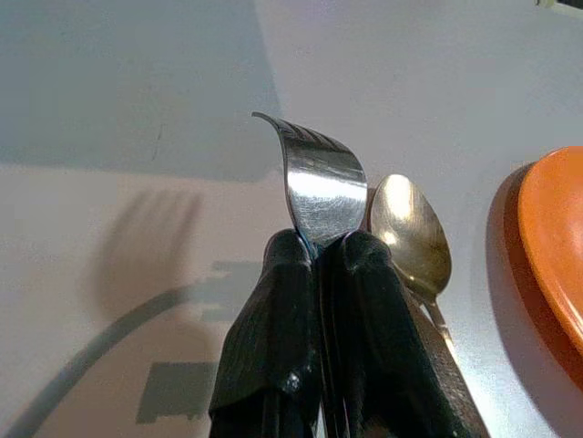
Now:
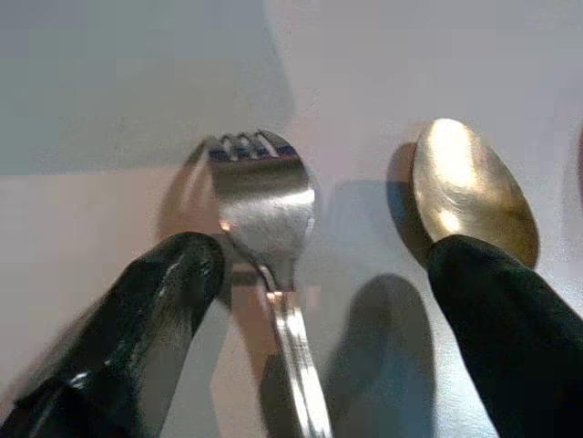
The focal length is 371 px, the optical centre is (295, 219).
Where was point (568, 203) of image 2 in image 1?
[477, 248]
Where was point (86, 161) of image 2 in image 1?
[130, 162]
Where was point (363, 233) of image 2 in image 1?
hidden
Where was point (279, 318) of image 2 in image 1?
moved
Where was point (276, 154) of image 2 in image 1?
moved
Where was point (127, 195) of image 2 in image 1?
[161, 193]
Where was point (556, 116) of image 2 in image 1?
[479, 185]
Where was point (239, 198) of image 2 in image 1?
moved
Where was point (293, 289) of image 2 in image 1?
moved
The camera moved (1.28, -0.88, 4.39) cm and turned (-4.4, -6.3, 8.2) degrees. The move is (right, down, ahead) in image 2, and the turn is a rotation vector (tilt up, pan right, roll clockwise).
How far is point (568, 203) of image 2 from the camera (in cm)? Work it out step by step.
In image 1: (477, 248)
Lens distortion: small
With the camera's turn undone = (477, 248) rotated by (4.4, 6.3, -8.2) degrees = (531, 190)
Disparity in x = 531 - 568 = -37 px
Pixels from centre = 531 - 295 = 236 px
Depth = (focal length × move right - pixels from centre × move ahead) / disparity = (371 × 1.28 - 236 × 4.39) / (-37) = (474.88 - 1036.04) / (-37) = -561.16 / (-37) = 15.2 cm
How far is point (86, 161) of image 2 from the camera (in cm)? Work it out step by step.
In image 1: (130, 162)
Lens distortion: small
With the camera's turn undone = (130, 162) rotated by (4.4, 6.3, -8.2) degrees = (167, 156)
Disparity in x = 167 - 86 = 81 px
Pixels from centre = 167 - 295 = -128 px
Depth = (focal length × move right - pixels from centre × move ahead) / disparity = (371 × 1.28 - (-128) × 4.39) / 81 = (474.88 - (-561.92)) / 81 = 1036.8 / 81 = 12.8 cm
